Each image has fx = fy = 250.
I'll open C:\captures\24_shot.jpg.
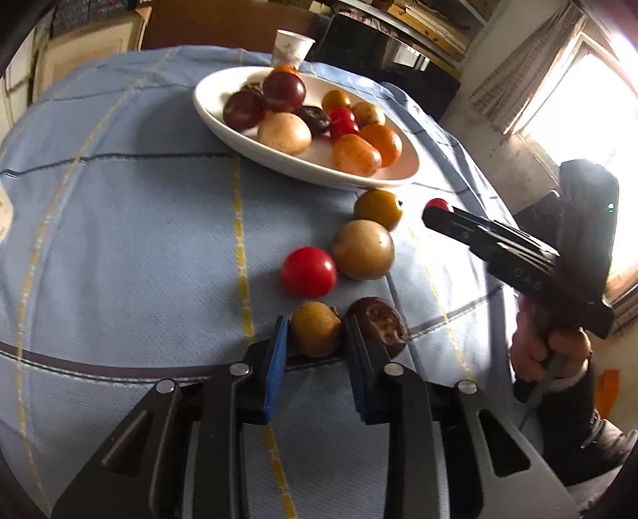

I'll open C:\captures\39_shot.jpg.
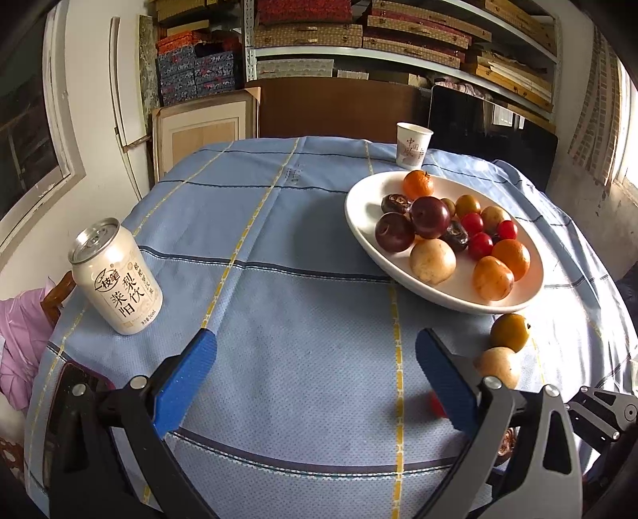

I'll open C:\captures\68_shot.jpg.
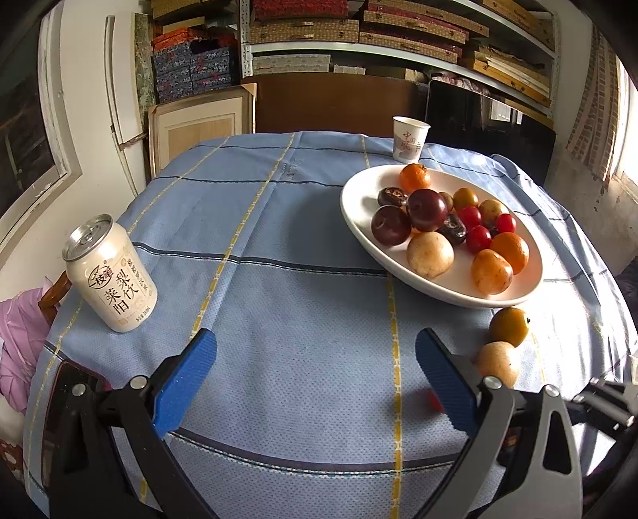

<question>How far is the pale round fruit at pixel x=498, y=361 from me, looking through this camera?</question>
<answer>12.7 centimeters</answer>
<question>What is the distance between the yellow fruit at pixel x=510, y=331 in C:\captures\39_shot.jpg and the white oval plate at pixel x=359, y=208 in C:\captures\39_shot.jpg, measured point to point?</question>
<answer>20.4 centimeters</answer>
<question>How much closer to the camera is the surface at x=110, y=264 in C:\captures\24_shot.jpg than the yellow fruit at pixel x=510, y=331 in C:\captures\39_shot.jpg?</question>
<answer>4.0 centimeters</answer>
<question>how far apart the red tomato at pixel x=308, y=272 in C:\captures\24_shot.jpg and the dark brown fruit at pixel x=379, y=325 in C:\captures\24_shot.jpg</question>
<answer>5.0 centimeters</answer>
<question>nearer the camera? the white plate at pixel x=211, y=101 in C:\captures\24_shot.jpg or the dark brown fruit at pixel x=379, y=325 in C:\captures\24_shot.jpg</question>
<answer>the dark brown fruit</answer>
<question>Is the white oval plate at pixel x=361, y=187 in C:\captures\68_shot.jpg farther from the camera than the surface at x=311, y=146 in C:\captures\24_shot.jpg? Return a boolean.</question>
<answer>true</answer>
